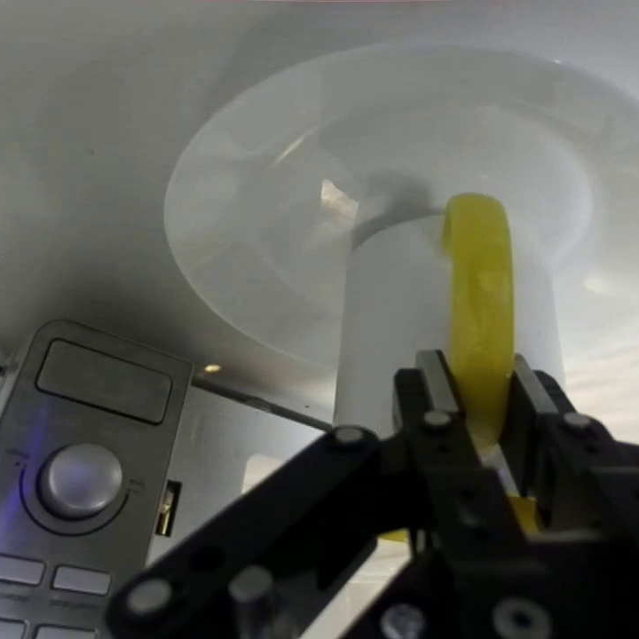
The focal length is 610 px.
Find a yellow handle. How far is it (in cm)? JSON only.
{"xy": [480, 284], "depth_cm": 15.9}
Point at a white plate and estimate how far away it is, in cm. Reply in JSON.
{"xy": [227, 223], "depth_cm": 22.6}
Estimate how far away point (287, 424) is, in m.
0.377
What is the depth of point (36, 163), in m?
0.224
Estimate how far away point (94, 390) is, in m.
0.284
